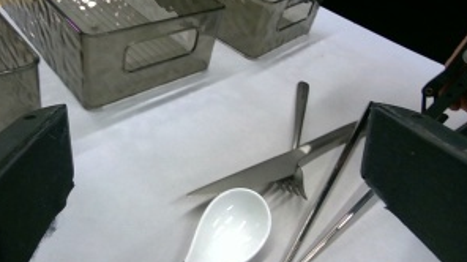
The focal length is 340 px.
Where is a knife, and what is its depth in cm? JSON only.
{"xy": [275, 166], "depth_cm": 28.6}
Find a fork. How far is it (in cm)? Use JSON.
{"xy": [298, 134], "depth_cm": 32.3}
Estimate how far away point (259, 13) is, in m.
0.390
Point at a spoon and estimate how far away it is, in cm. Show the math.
Position in the image: (227, 232)
Edges: (196, 229), (251, 257)
Apparent span = sqrt((251 - 196)^2 + (257 - 229)^2) = 62 px
True span ≈ 4.0 cm
Distance from the camera = focal length * true span / apparent span = 340 * 4.0 / 62 = 21.9 cm
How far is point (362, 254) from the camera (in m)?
0.238
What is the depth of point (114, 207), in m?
0.235
